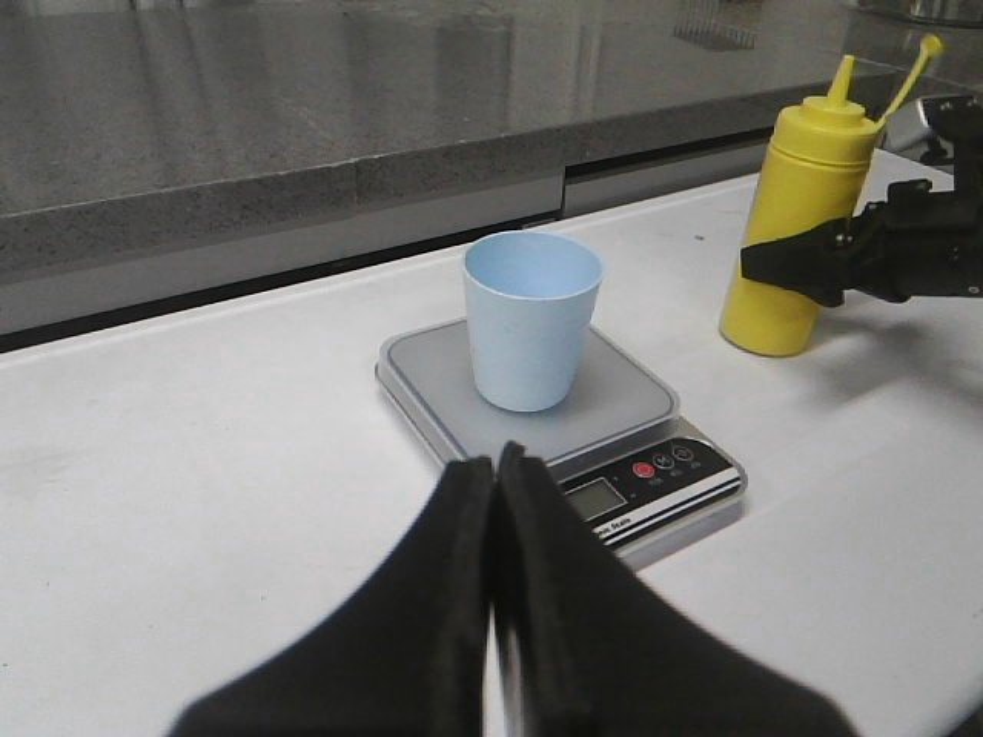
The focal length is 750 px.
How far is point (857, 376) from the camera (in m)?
0.534
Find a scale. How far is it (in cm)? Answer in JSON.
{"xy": [647, 479], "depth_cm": 40.9}
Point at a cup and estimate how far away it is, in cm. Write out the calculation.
Location: (530, 280)
Endpoints: (532, 231), (532, 410)
Apparent span = 410 − 231 = 179 px
Actual span ≈ 10.3 cm
Distance = focal length × actual span / apparent span = 750 × 10.3 / 179 = 43.2 cm
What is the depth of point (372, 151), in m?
0.603
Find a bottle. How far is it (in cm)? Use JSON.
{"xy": [824, 138], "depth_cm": 46.4}
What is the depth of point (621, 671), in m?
0.064
